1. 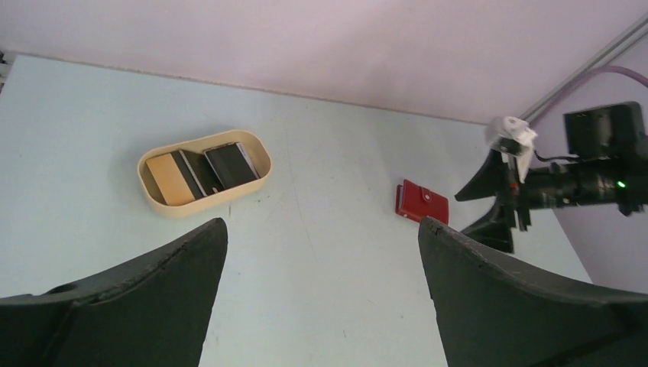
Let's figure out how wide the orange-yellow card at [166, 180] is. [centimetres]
3.5 centimeters

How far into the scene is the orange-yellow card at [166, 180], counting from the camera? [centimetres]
45.0 centimeters

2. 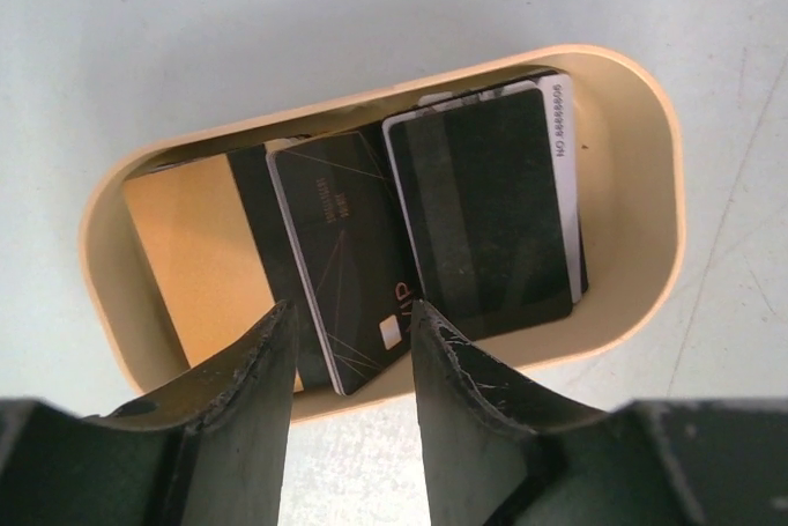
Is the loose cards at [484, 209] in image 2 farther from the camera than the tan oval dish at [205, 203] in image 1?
No

